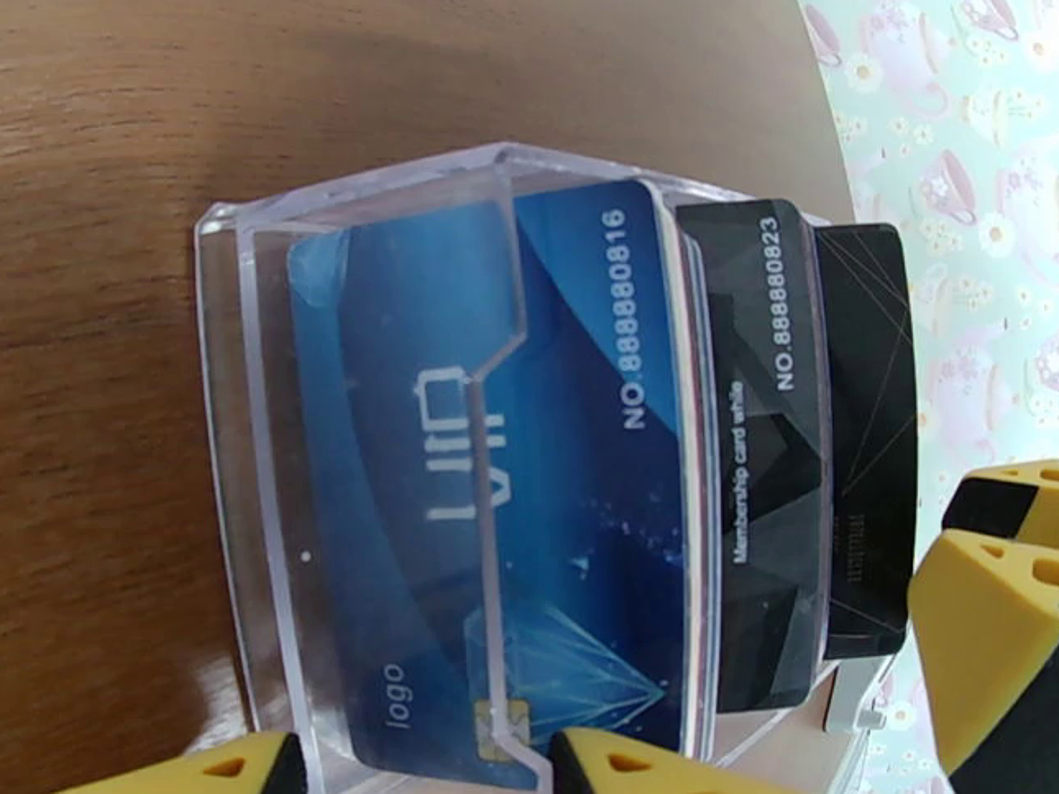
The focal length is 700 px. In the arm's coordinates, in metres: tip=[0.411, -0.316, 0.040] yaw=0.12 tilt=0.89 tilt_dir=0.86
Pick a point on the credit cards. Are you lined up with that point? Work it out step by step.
Credit cards: pixel (531, 432)
Spot straight below the gripper: (452, 749)
Offset right in the picture ≈ -0.006 m, after correcting for the viewing angle (in raw pixels, the point is right of the landing spot)
Offset up in the picture ≈ 0.045 m
Picture right, in the arm's axes = (cos(yaw), sin(yaw)) = (cos(0.12), sin(0.12)) = (0.993, 0.120)
Picture up, in the arm's axes = (-sin(yaw), cos(yaw)) = (-0.120, 0.993)
Move = offset right * picture right + offset up * picture up = -0.006 * (0.993, 0.120) + 0.045 * (-0.120, 0.993) = (-0.011, 0.044) m
Goal = tip + move = (0.411, -0.316) + (-0.011, 0.044) = (0.400, -0.272) m
Distance to move = sqrt((-0.011)^2 + 0.044^2) = 0.045 m
Lined up (within 0.02 m)? 0.045 >= 0.02, so no
